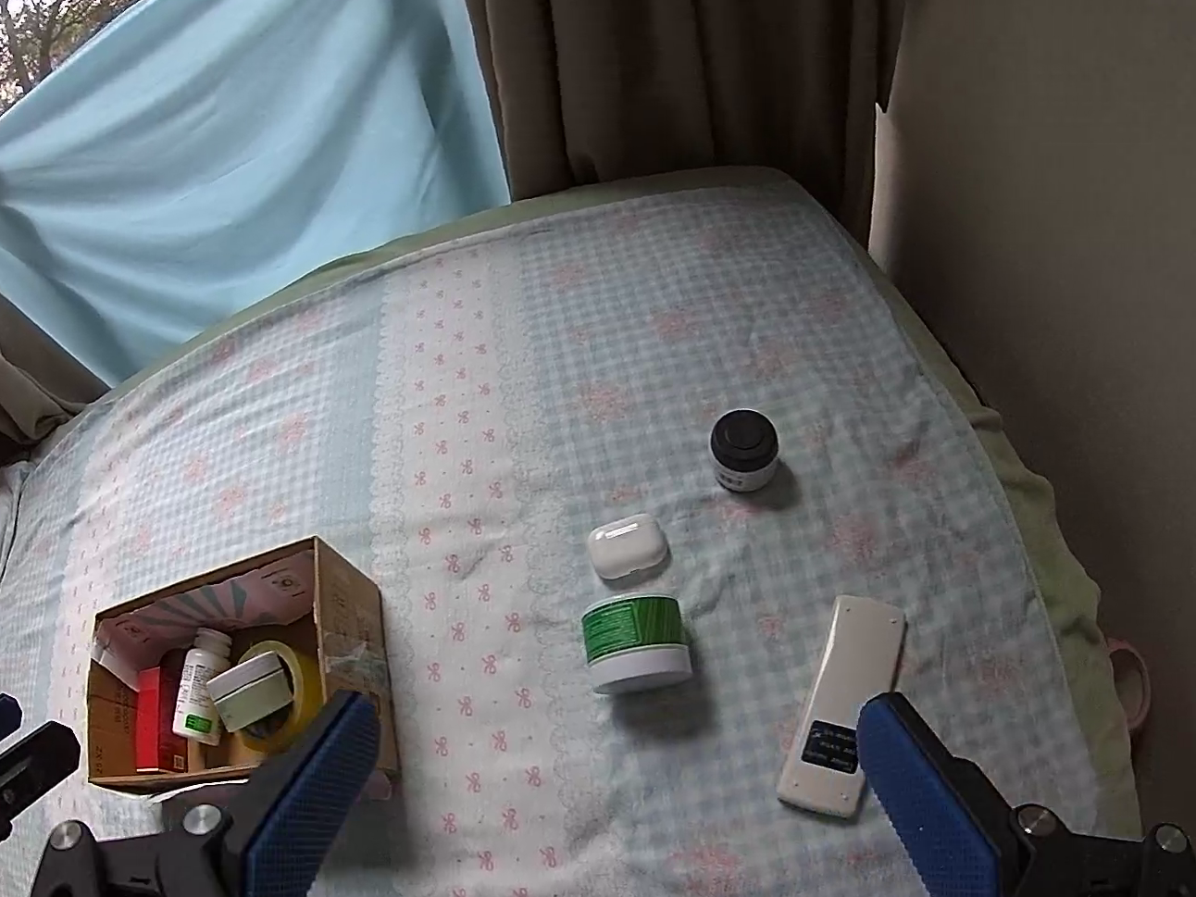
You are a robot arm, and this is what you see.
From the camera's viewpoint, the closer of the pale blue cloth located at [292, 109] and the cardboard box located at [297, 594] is the cardboard box.
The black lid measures 5.2 cm across.
